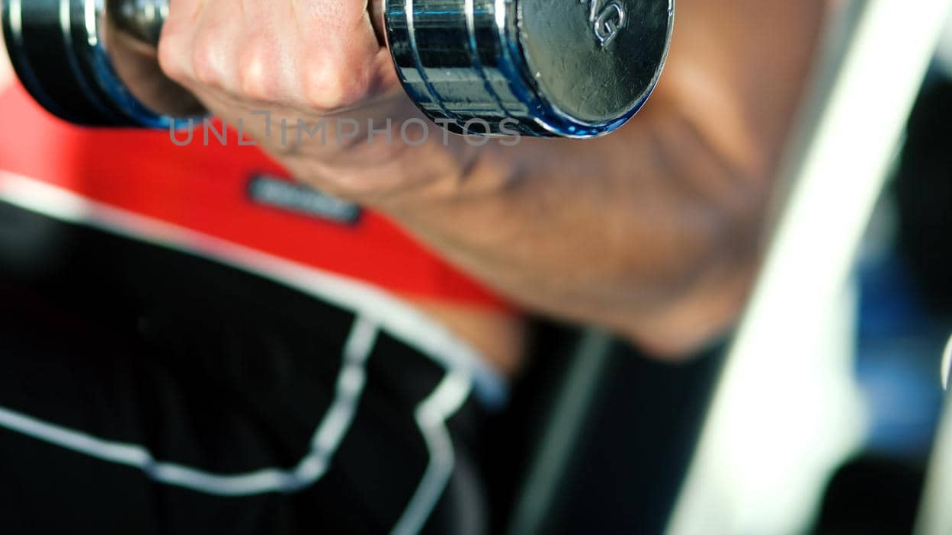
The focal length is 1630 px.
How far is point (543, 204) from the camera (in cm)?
70.5
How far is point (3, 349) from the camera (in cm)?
69.2
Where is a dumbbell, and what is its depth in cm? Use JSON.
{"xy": [449, 2], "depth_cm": 50.5}
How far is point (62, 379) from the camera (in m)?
0.700
